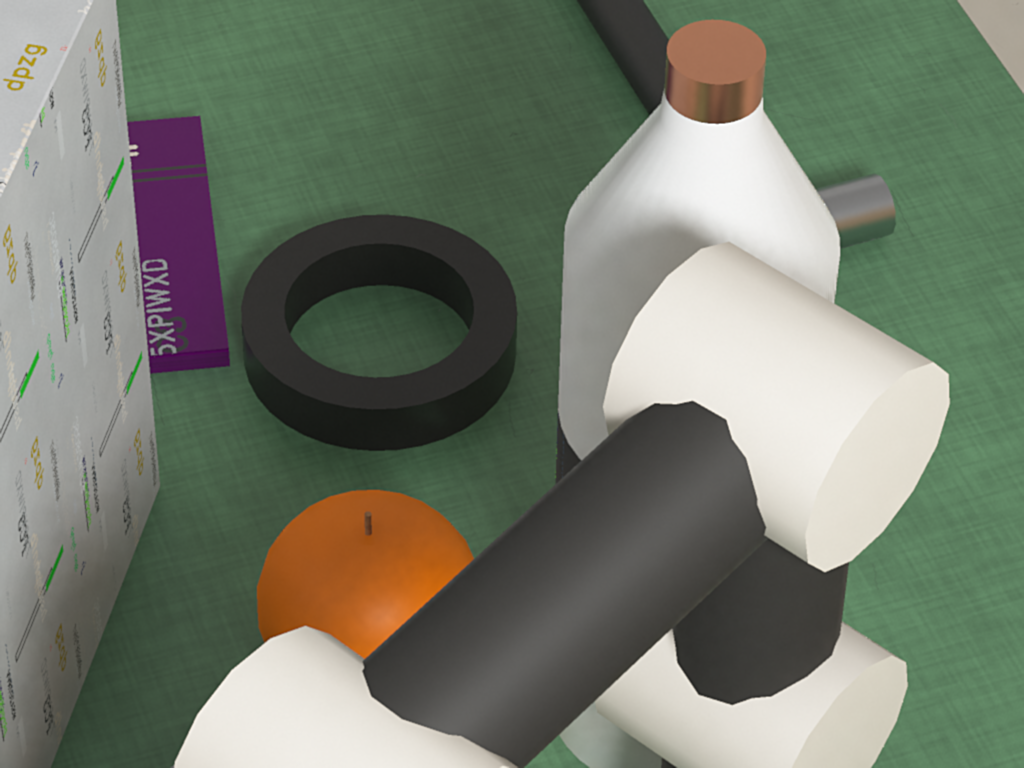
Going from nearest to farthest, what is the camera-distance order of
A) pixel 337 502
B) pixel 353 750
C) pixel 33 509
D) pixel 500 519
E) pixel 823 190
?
1. pixel 353 750
2. pixel 33 509
3. pixel 337 502
4. pixel 500 519
5. pixel 823 190

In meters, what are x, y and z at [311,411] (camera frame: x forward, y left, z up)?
(1.308, 0.079, -0.011)

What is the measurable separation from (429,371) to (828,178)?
221mm

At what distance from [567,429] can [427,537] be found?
0.10 metres

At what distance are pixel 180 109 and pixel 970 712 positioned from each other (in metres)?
0.45

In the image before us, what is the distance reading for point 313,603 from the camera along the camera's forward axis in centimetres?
117.6

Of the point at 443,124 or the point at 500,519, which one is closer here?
the point at 500,519

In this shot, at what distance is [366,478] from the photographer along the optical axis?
1305mm

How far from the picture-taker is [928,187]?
1426 millimetres

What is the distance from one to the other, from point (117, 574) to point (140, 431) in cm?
5.4

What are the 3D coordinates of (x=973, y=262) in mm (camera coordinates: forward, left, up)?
(1394, -193, 51)

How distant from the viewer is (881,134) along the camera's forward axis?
1449mm

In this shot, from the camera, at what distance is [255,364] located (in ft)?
4.33

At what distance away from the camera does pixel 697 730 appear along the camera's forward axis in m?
1.03

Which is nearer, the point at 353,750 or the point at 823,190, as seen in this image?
the point at 353,750

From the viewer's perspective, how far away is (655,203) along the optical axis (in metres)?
1.03

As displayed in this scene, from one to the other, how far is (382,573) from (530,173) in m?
0.30

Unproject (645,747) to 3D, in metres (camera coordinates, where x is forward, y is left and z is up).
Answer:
(1.184, -0.047, -0.129)

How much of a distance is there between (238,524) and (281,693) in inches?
15.25

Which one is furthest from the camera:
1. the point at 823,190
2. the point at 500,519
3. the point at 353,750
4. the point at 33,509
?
the point at 823,190

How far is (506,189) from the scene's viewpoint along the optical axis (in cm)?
142.1

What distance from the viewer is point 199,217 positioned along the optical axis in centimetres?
139.2

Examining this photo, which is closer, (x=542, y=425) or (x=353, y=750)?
(x=353, y=750)
